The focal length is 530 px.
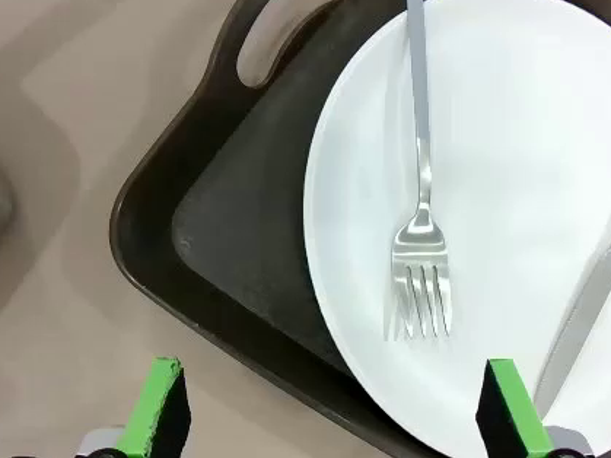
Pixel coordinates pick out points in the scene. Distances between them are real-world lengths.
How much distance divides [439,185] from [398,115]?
0.038 meters

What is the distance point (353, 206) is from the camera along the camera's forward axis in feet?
0.763

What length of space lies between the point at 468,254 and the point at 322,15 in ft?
0.469

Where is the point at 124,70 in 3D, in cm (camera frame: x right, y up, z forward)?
(-9.1, 7.8, 24.8)

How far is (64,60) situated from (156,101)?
5.7 centimetres

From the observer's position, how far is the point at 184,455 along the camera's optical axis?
233 mm

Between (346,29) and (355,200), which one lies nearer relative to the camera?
(355,200)

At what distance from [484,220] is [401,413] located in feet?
0.326

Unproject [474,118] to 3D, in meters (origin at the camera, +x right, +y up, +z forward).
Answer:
(0.083, 0.054, 0.248)

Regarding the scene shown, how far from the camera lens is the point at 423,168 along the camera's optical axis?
0.237 meters

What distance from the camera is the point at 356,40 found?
0.261 meters

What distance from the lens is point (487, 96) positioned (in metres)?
0.250

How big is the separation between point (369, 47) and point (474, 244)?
4.15 inches

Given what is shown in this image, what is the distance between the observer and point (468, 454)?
0.220 metres

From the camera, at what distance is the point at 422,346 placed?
0.231 m

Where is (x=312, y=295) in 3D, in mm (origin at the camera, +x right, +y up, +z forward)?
(3, -30, 243)

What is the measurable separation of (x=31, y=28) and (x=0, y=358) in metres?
0.169

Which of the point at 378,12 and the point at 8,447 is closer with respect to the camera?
the point at 8,447

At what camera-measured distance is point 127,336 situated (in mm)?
236

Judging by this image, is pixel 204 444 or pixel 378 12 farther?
pixel 378 12

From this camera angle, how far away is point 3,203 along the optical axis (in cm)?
22.5
